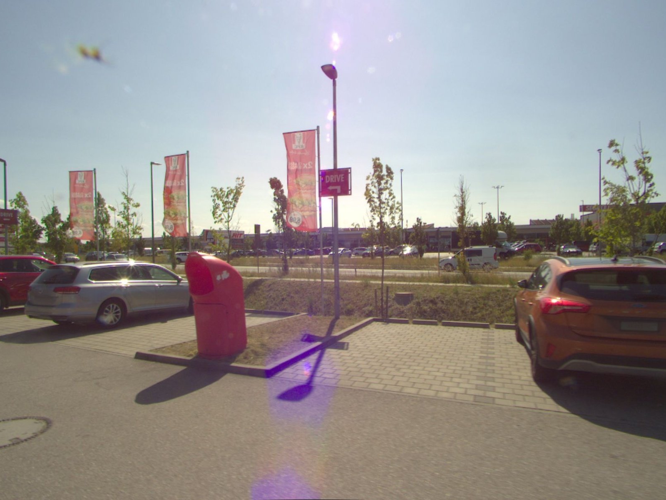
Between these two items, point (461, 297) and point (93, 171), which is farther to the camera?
point (93, 171)

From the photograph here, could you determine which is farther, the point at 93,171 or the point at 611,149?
the point at 93,171

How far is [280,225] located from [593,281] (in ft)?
74.8

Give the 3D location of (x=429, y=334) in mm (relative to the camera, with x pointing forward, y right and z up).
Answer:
(8411, 1957, -1654)

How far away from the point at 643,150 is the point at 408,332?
8.99m

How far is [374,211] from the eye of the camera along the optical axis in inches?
565

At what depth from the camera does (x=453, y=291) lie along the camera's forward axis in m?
16.6

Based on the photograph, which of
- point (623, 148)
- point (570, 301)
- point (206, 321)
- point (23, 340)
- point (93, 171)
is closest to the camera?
point (570, 301)

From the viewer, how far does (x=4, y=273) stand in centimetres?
1099

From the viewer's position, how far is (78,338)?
7588mm

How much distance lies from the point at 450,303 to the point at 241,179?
9.77 metres

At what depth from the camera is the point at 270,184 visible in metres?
26.6

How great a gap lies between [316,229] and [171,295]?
7.42 metres

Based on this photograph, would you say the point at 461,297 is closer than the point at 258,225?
Yes

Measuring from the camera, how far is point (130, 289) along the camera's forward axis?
9288 millimetres

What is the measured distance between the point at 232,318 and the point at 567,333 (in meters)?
4.24

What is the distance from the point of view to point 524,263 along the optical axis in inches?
1526

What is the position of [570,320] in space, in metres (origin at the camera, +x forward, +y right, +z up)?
(4.57, 2.58, -0.73)

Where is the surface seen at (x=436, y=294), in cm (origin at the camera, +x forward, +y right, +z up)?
(1656, 411, -170)

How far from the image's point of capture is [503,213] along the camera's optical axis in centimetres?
5956

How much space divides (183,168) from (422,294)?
12950mm

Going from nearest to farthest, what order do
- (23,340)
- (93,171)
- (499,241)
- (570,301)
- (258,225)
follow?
(570,301), (23,340), (93,171), (258,225), (499,241)

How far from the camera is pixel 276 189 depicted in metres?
26.5
